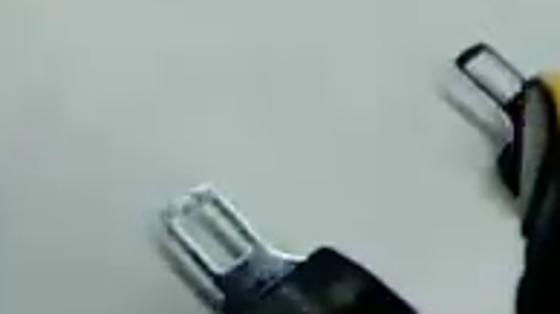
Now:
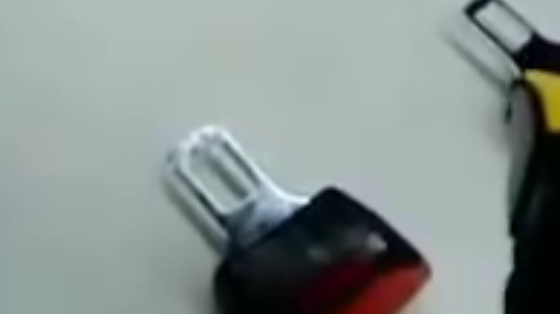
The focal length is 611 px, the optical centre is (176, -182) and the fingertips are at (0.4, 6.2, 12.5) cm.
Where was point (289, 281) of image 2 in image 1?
out of view
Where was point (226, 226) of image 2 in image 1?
[221, 284]
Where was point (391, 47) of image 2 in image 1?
[382, 99]
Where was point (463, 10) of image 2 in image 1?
[454, 61]
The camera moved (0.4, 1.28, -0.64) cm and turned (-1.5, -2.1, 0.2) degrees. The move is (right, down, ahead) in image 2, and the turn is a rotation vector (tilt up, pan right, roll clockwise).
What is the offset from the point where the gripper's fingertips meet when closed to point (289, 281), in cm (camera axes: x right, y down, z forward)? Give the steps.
Match in image 1: out of view, so can't triangulate
Depth ~ 12.0 cm
Right of the camera ~ 2.9 cm
Down from the camera ~ 11.8 cm
From the fingertips = (right, down, depth) - fingertips = (2.9, 11.8, 12.0) - (0.4, 6.2, 12.5) = (2.5, 5.6, -0.5) cm
If I closed now, would that point be between the fingertips? no
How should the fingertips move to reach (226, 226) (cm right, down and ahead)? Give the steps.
Match in image 1: (221, 284)
Lens distortion: too large to triangulate
Depth ~ 15.3 cm
Right of the camera ~ 1.5 cm
Down from the camera ~ 12.2 cm
From the fingertips = (right, down, depth) - fingertips = (1.5, 12.2, 15.3) - (0.4, 6.2, 12.5) = (1.1, 6.0, 2.8) cm
If I closed now, would that point be between the fingertips? no
